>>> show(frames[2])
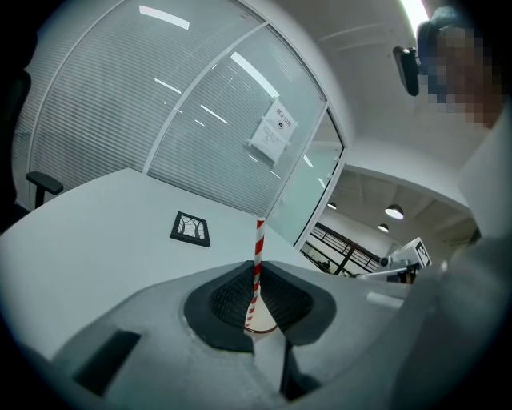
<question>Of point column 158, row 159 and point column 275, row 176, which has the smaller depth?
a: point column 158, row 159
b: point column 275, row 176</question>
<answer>a</answer>
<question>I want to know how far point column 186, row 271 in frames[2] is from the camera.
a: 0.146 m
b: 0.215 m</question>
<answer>b</answer>
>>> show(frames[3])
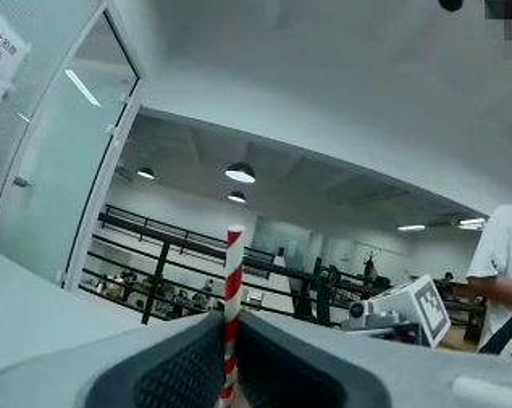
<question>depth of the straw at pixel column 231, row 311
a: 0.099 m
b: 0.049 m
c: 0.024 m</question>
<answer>a</answer>
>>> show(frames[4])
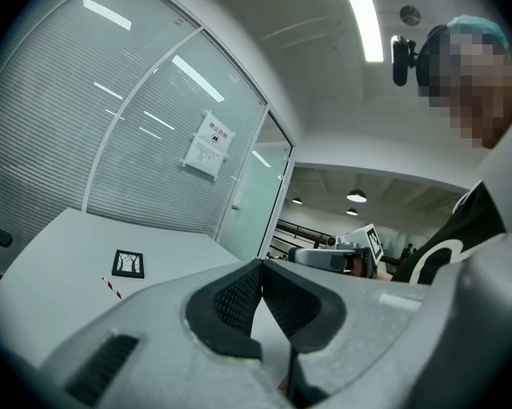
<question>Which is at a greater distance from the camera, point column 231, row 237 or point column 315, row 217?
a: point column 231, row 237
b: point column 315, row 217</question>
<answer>b</answer>
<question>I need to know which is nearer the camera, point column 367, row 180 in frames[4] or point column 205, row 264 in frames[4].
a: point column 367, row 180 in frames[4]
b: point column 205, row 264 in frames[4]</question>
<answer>b</answer>
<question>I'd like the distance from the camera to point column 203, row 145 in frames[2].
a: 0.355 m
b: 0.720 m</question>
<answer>b</answer>
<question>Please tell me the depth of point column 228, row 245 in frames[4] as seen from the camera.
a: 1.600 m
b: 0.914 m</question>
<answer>a</answer>
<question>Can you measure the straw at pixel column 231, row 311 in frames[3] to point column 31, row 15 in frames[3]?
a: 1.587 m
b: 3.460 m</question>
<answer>a</answer>
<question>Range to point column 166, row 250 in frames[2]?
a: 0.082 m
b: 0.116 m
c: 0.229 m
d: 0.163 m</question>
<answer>c</answer>
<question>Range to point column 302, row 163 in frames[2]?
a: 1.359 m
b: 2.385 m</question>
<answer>a</answer>
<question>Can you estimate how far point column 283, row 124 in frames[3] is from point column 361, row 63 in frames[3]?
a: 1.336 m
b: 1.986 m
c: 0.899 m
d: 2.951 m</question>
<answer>a</answer>
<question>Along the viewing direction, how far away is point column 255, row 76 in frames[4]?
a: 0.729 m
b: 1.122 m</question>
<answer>b</answer>
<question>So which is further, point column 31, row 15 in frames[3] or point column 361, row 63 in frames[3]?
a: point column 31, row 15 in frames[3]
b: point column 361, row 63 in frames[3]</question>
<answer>b</answer>
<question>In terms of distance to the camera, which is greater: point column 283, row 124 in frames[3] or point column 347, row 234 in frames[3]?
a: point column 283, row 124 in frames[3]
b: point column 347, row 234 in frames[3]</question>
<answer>b</answer>
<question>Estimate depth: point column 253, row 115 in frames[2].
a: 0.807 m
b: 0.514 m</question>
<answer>a</answer>
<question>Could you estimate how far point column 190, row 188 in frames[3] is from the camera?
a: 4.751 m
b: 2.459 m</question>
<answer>a</answer>
